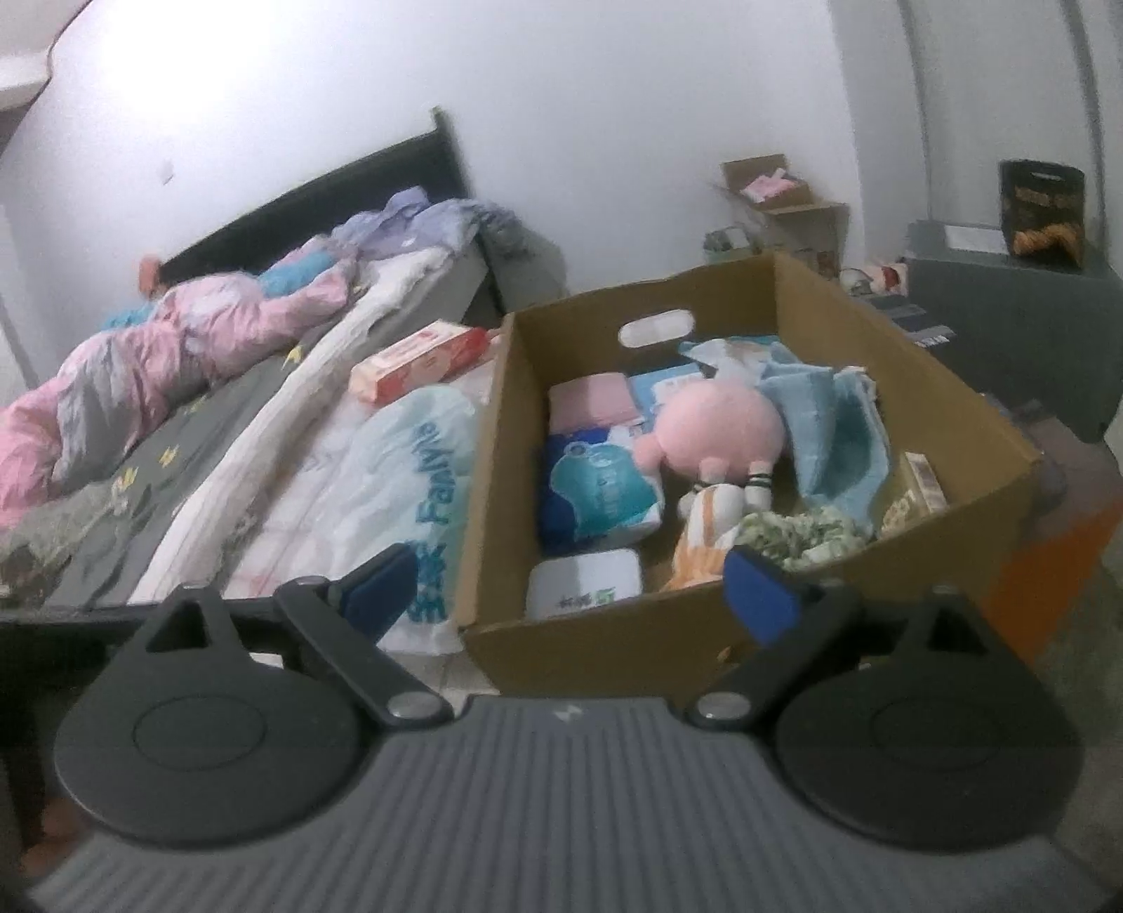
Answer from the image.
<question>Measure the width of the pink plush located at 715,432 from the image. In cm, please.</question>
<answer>10.0</answer>
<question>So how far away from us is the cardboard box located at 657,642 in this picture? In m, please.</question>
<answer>0.212</answer>
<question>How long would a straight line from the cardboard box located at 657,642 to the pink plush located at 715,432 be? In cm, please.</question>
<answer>19.4</answer>
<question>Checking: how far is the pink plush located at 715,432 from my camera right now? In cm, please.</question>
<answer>37.0</answer>
